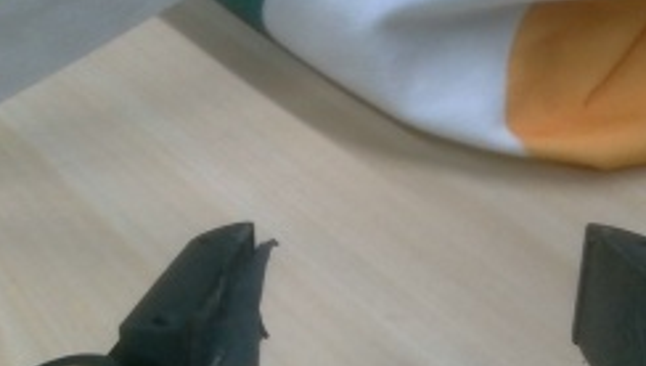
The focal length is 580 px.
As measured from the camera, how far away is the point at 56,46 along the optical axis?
166mm

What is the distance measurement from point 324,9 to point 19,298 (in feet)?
0.391

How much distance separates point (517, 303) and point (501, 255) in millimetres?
15

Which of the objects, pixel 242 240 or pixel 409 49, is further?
pixel 409 49

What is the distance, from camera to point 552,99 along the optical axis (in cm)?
17.1

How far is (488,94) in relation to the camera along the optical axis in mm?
170

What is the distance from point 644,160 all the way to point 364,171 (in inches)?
3.41

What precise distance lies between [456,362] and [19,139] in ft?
0.515

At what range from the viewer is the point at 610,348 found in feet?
0.275

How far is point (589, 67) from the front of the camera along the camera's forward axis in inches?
6.74

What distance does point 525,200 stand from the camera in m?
0.173

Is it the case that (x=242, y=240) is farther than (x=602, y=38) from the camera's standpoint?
No

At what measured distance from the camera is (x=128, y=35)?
0.226 meters

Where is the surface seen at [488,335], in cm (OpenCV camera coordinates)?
(4.4, 4.0, 14.8)

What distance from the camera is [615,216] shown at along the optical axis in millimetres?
167

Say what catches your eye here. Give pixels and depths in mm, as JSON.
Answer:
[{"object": "strap", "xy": [43, 25], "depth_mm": 162}]

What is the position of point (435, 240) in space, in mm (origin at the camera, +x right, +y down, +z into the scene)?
(33, 17, 167)

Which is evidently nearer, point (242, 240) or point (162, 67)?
point (242, 240)
